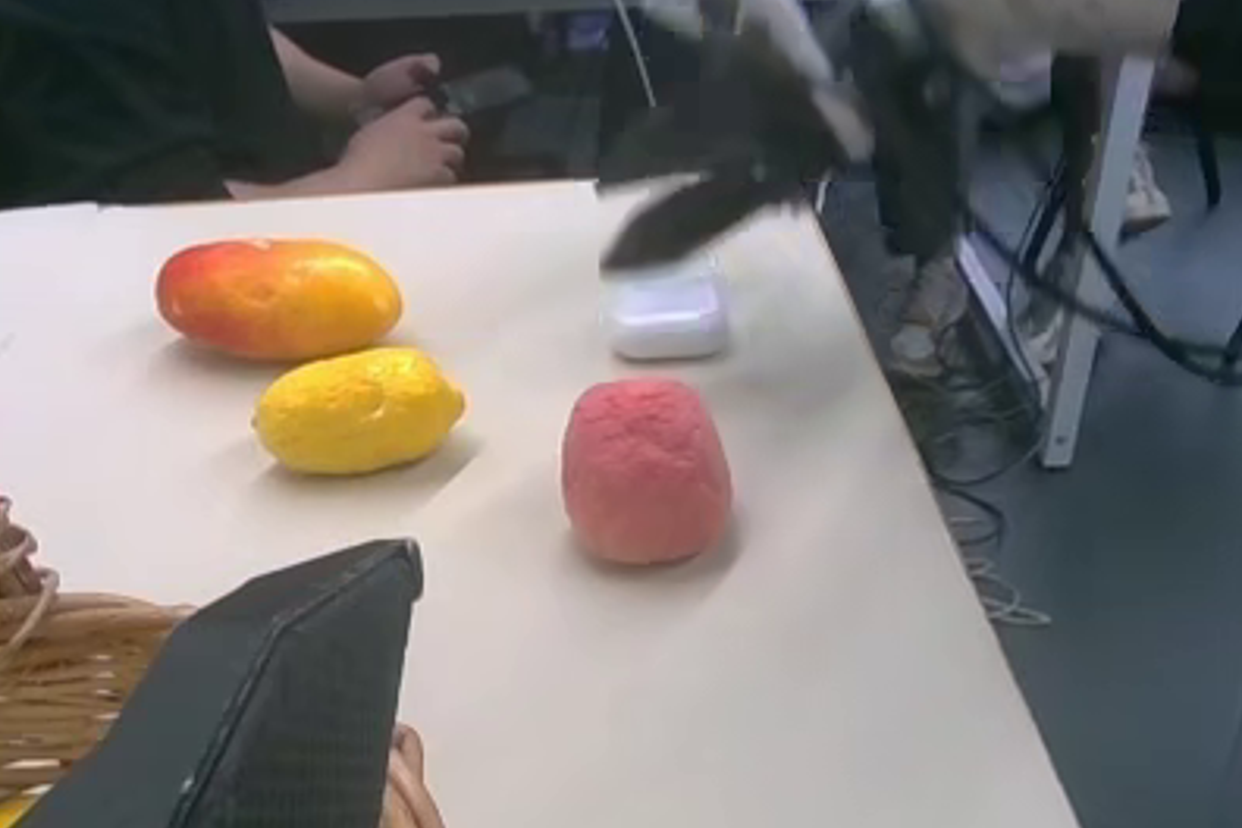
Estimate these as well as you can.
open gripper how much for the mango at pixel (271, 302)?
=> About 2.1 in.
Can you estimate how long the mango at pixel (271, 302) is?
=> About 4.5 in.
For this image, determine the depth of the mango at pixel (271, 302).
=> About 22.3 in.
